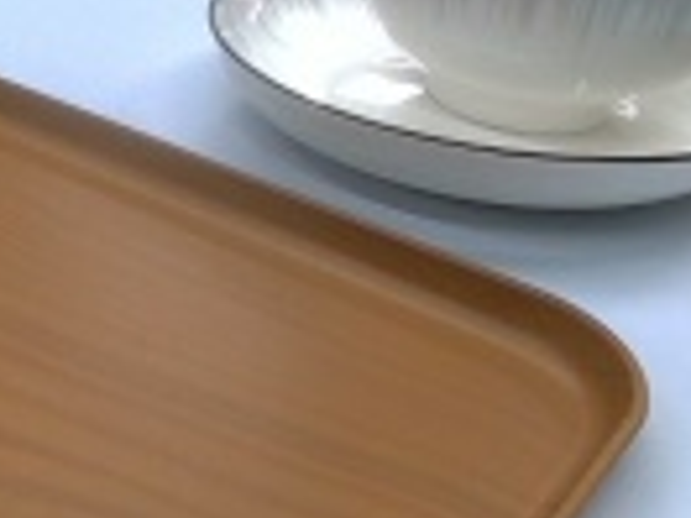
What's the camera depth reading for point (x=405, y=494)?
9.0 inches.
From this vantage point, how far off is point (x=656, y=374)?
11.2 inches.
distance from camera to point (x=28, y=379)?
9.3 inches.
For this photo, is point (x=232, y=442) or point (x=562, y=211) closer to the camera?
Point (x=232, y=442).
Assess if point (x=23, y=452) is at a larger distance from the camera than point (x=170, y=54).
No.
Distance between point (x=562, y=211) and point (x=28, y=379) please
6.8 inches.
